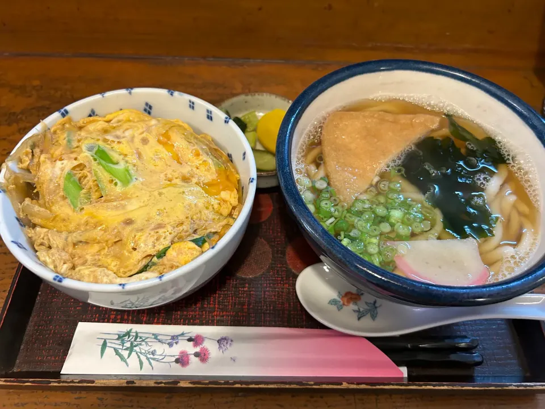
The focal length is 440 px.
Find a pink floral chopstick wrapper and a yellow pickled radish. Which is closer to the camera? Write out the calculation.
Pink floral chopstick wrapper: at (225, 354), depth ~ 23.1 cm
Yellow pickled radish: at (269, 129), depth ~ 30.8 cm
Depths: 23.1 < 30.8
Closer to the camera: pink floral chopstick wrapper
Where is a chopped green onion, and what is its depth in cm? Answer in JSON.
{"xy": [110, 164], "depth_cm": 23.9}
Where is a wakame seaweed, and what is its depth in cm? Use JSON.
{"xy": [452, 185], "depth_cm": 25.9}
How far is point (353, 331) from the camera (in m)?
0.239
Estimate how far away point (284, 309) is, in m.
0.250
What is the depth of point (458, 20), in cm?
34.8
